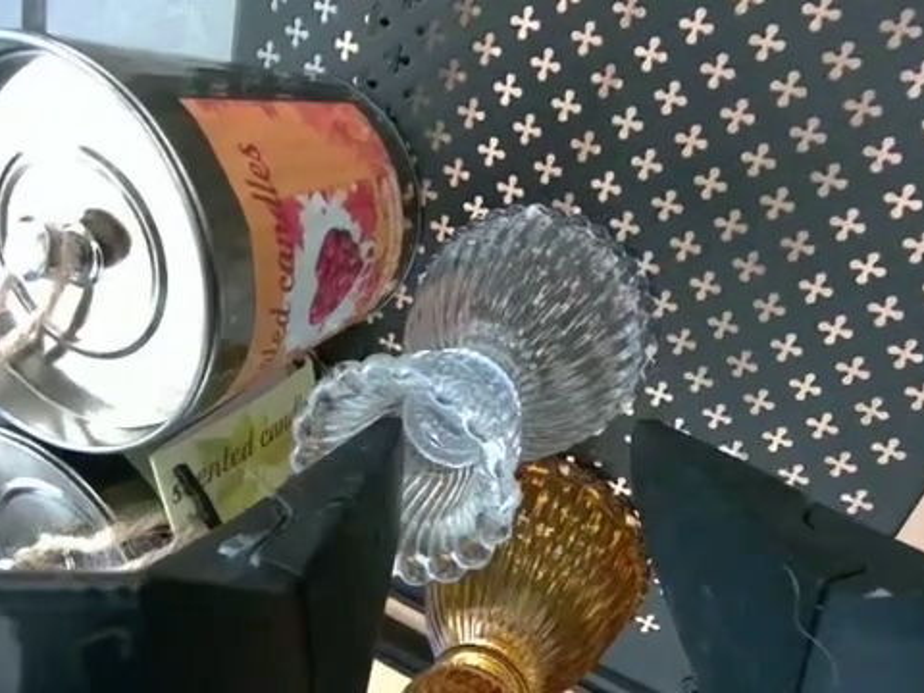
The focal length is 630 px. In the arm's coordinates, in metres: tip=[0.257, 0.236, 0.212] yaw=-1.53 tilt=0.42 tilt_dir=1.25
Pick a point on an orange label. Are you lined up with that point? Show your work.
Orange label: at (270, 191)
Going straight down, the gripper lands at: (558, 421)
Offset right in the image ≈ -0.047 m
Offset up in the image ≈ 0.047 m
Image right, in the arm's axes = (cos(yaw), sin(yaw)) = (cos(-1.53), sin(-1.53)) = (0.041, -0.999)
Image up, in the arm's axes = (-sin(yaw), cos(yaw)) = (0.999, 0.041)
Move = offset right * image right + offset up * image up = -0.047 * (0.041, -0.999) + 0.047 * (0.999, 0.041) = (0.045, 0.049) m
Goal = tip + move = (0.257, 0.236) + (0.045, 0.049) = (0.302, 0.285) m
Length of the move = sqrt(0.045^2 + 0.049^2) = 0.067 m
Lined up (within 0.02 m)? 0.067 >= 0.02, so no
